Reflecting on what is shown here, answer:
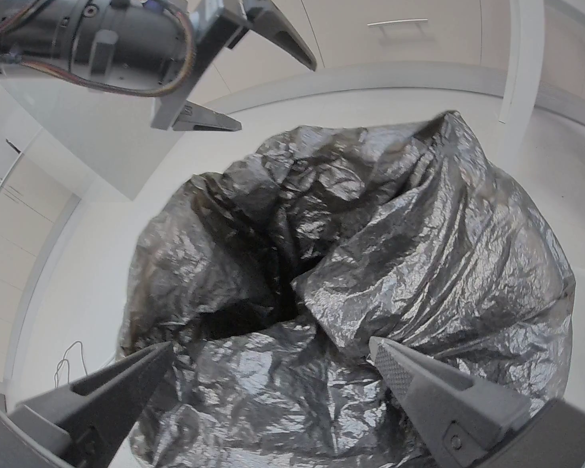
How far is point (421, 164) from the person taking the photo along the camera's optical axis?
0.104 m

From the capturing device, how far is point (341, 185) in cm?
12.5

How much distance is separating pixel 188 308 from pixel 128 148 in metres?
0.970

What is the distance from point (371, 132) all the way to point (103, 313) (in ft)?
2.716

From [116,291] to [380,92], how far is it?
107.1cm

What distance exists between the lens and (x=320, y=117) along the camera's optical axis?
0.590m

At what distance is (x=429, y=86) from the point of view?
0.512 meters

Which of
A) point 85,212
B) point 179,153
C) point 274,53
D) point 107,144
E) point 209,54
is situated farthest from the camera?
point 85,212

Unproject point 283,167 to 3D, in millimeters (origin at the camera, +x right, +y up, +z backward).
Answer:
(-5, 43, -132)

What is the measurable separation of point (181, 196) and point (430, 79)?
77.5 cm

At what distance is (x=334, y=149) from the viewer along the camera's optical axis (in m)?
0.121

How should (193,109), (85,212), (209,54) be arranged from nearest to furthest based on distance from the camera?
(209,54) → (193,109) → (85,212)

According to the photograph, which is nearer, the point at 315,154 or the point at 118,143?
the point at 315,154

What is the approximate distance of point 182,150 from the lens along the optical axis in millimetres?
835

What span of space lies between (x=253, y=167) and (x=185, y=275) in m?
0.084

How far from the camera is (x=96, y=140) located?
0.562 metres

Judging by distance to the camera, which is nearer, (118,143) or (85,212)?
(118,143)

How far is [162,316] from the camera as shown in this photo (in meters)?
0.108

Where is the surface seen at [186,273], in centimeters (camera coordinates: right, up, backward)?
(-6.4, -2.4, -11.4)

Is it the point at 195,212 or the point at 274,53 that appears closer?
the point at 195,212

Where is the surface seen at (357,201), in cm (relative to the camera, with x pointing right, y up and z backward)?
(4.0, 2.0, -12.5)

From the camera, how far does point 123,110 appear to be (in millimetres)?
632

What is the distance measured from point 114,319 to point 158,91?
26.62 inches
